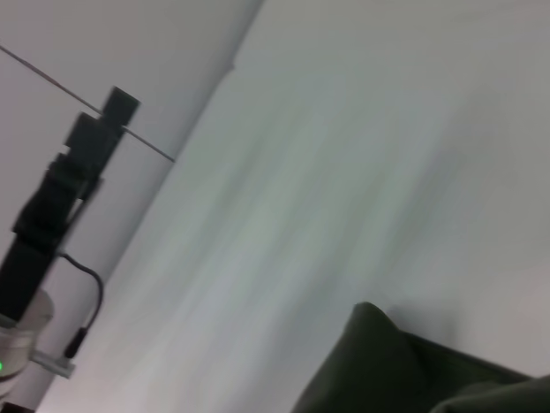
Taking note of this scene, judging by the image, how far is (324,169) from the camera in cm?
49.4

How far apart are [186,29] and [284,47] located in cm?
17.8

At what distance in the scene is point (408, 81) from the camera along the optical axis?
18.15 inches

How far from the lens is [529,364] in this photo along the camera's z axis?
27.1 centimetres

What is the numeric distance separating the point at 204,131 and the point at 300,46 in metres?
0.190

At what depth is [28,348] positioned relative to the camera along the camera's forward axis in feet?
1.226

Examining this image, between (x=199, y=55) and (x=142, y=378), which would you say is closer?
(x=142, y=378)

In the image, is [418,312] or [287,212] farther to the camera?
[287,212]

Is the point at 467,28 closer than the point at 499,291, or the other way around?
the point at 499,291

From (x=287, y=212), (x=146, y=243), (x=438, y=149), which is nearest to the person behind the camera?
(x=438, y=149)

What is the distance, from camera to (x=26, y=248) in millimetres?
340

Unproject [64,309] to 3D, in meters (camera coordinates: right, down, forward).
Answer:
(-0.294, 0.143, 0.754)

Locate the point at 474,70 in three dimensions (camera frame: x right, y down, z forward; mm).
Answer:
(151, -103, 407)

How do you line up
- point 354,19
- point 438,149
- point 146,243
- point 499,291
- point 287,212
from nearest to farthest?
point 499,291
point 438,149
point 287,212
point 354,19
point 146,243

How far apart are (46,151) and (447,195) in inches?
21.61

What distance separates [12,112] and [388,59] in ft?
1.560

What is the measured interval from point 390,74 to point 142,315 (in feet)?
1.259

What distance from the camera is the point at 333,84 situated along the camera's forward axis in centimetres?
55.5

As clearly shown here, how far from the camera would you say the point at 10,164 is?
69.4 cm

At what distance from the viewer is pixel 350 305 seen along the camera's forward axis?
0.380 m

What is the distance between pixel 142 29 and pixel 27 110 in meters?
0.191

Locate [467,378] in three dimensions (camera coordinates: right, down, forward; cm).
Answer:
(10.2, 9.1, 28.6)

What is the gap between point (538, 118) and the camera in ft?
1.118
